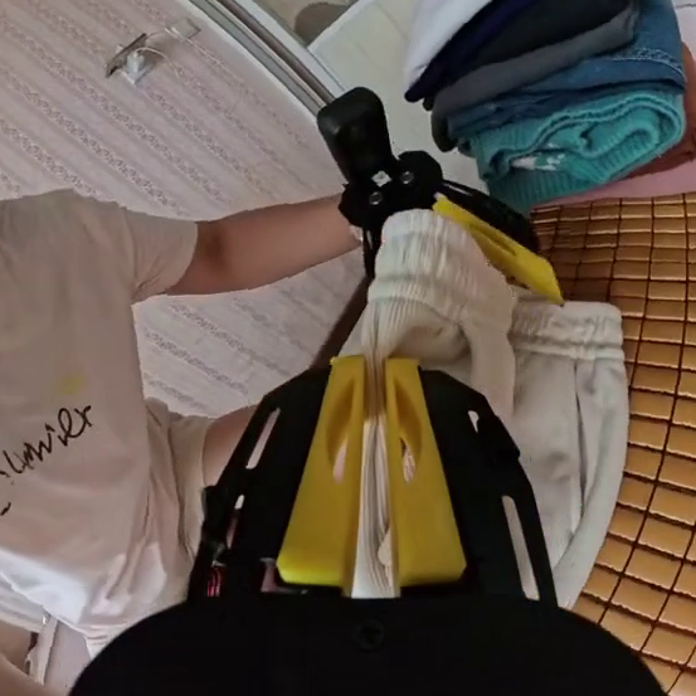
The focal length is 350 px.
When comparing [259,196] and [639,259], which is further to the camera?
[259,196]

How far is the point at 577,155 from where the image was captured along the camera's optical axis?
0.971ft

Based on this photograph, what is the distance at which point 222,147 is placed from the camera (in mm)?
946

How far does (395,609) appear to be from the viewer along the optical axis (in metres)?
0.046

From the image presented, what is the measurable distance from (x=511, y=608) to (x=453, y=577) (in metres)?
0.014

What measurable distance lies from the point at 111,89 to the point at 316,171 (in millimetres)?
758

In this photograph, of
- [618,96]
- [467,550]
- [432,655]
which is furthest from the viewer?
[618,96]

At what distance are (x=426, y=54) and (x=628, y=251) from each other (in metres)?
0.328

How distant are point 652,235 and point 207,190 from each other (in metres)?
1.073

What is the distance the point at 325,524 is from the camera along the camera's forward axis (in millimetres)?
66

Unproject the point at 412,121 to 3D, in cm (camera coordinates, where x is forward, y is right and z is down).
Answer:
(98.7, 19.6, -72.8)

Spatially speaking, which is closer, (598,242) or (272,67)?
(598,242)

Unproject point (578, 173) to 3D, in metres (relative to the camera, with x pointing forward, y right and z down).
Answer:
(0.308, 0.249, -0.194)

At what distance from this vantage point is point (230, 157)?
97.7 cm

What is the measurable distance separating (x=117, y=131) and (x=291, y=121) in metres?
0.576

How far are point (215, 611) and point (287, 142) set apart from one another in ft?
4.279

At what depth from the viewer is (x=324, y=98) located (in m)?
1.037

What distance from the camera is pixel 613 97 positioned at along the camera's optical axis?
223 mm

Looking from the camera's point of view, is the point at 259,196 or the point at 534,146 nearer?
the point at 534,146

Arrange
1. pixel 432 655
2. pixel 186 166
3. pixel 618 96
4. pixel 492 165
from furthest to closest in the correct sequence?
pixel 186 166
pixel 492 165
pixel 618 96
pixel 432 655

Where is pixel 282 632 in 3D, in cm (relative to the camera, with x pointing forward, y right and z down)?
(4.3, -1.1, 4.3)

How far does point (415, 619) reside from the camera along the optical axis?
4.4 centimetres

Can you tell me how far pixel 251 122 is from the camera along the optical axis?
0.976 metres
